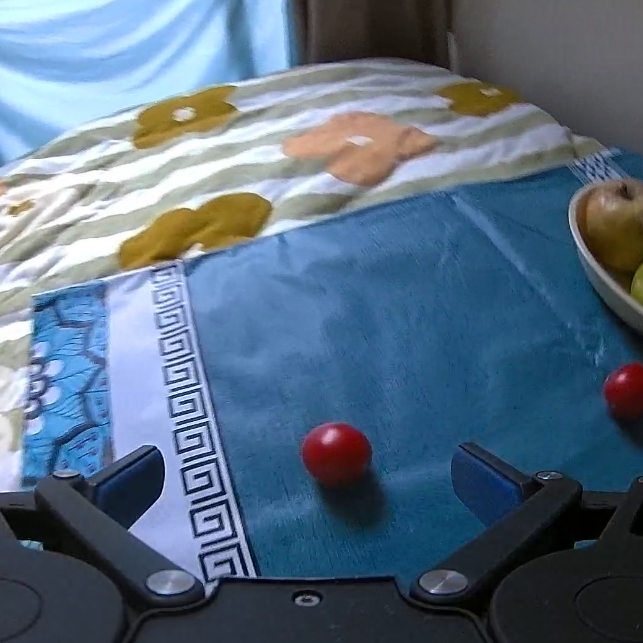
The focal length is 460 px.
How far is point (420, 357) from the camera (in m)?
0.27
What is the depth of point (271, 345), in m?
0.29
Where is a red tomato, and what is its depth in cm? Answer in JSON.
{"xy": [334, 450], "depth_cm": 21.5}
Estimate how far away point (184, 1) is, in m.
1.12
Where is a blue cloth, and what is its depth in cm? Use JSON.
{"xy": [10, 59], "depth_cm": 101.6}
